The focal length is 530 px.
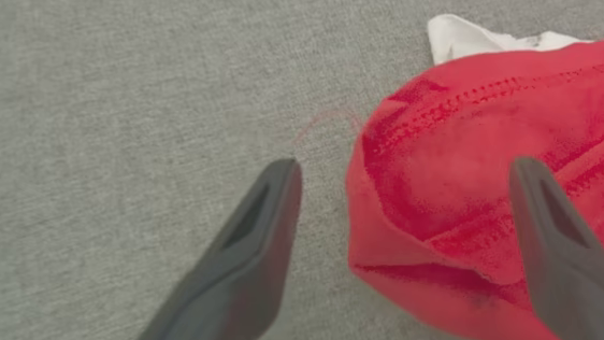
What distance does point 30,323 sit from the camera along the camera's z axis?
18.4 centimetres

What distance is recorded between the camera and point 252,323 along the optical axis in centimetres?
8.4

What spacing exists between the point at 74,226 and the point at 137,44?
0.076 meters

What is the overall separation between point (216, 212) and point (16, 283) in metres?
0.063

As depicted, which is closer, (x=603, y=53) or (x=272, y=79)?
(x=603, y=53)

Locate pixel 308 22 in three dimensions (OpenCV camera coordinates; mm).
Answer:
(3, -63, 225)

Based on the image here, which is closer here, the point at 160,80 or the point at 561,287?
the point at 561,287

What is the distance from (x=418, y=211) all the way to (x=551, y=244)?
0.065m

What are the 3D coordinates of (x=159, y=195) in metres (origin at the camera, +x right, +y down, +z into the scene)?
(-0.048, 0.008, 0.197)

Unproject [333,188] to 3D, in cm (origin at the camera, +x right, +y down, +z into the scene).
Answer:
(1.1, 0.7, 19.3)

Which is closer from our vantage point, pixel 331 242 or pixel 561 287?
pixel 561 287

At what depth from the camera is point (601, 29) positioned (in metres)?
0.214

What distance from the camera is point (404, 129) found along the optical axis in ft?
0.470

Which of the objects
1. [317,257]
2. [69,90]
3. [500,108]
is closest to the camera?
[500,108]

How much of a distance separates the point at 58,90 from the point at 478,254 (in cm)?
16.8

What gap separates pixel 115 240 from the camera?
192 millimetres

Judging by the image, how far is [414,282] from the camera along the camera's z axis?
136 mm

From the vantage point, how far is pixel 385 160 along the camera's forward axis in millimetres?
143

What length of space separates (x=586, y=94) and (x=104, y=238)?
161 millimetres

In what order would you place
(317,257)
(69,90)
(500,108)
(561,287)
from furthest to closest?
(69,90) > (317,257) > (500,108) > (561,287)

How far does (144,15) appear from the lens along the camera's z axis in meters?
0.232

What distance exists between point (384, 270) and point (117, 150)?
0.115 m

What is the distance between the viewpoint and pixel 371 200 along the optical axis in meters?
0.123
